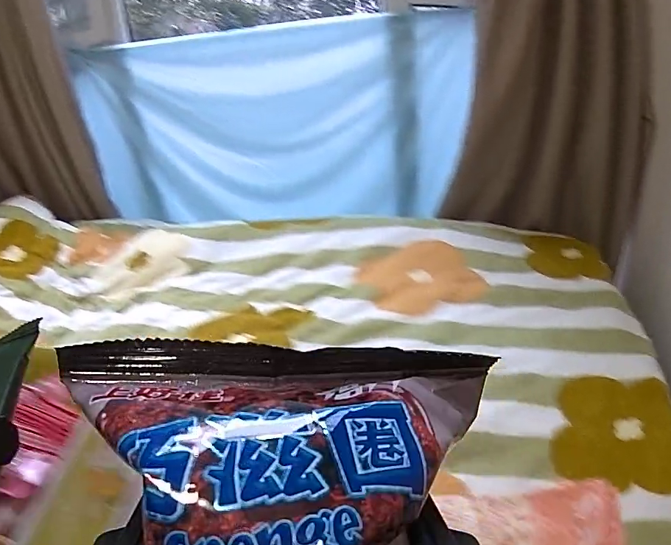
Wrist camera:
1. How far away does the pale blue cloth @ x=282, y=118 sit from the point where this was shot? Roughly is fine. Reply in plain English.
Roughly 58 inches from the viewpoint.
2. How far away does the spot at pixel x=301, y=431 sit from the point where this was shot? Roughly is fine. Reply in plain English.
Roughly 3 inches from the viewpoint.
3. How far away does the puffed Sponge Crunch bag @ x=282, y=501 sit from the point where this was shot? Roughly is fine. Reply in plain English.
Roughly 3 inches from the viewpoint.
4. How far away does the spot at pixel x=37, y=54 sit from the point where this was shot? Roughly is fine. Reply in plain English.
Roughly 50 inches from the viewpoint.
5. How far away does the spot at pixel x=103, y=153 sit from the point where this was shot? Roughly is fine. Reply in plain English.
Roughly 63 inches from the viewpoint.
